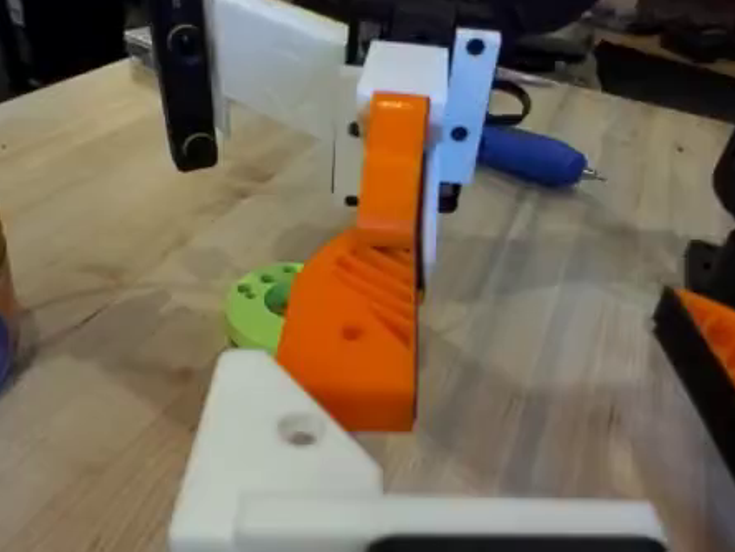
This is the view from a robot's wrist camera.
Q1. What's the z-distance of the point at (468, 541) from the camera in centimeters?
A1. 7.9 cm

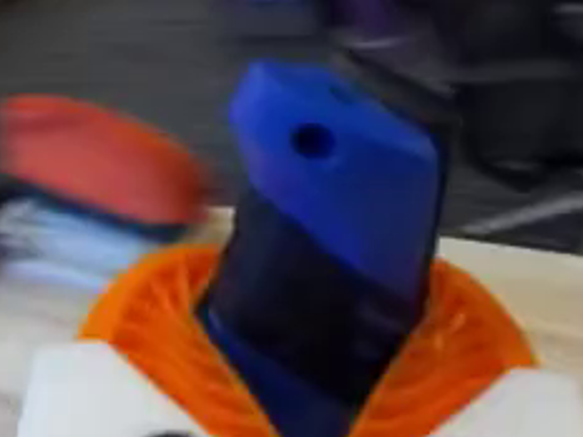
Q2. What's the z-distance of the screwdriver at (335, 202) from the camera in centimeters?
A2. 16.3 cm

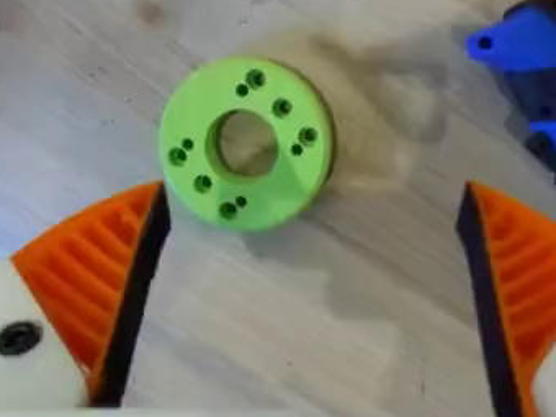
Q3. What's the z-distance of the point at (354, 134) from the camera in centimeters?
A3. 31.3 cm

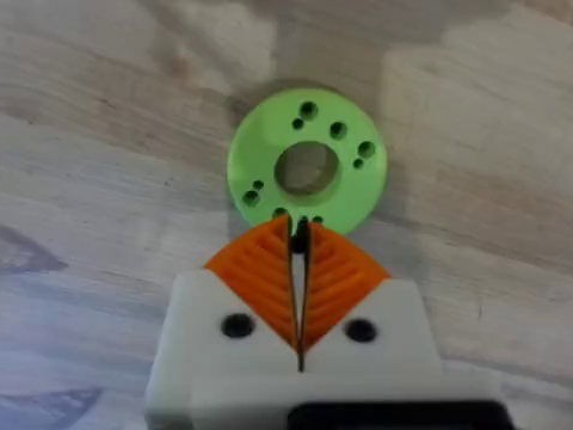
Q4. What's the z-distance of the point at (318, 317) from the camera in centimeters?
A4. 15.6 cm

